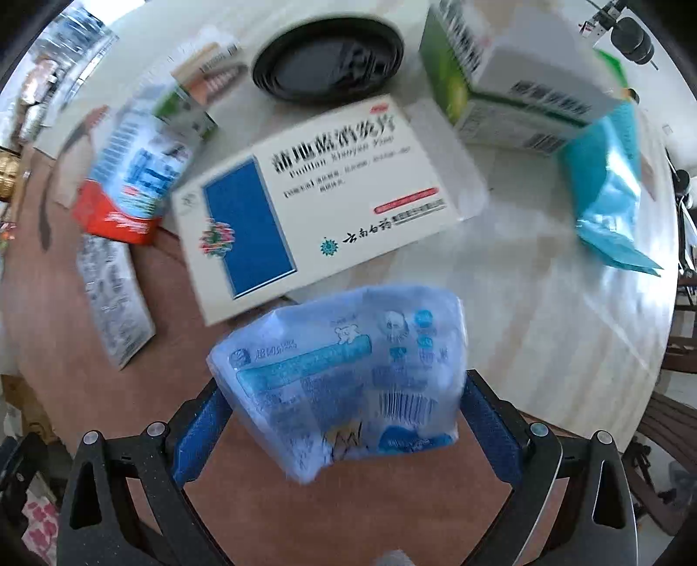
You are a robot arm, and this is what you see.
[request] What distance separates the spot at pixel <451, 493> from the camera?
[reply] about 0.126m
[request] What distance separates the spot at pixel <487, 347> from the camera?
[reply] about 0.123m
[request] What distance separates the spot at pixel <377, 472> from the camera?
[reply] about 0.127m
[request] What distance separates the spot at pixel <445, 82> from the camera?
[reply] about 0.098m
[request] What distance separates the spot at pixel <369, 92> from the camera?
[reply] about 0.122m
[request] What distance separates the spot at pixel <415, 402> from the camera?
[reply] about 0.094m
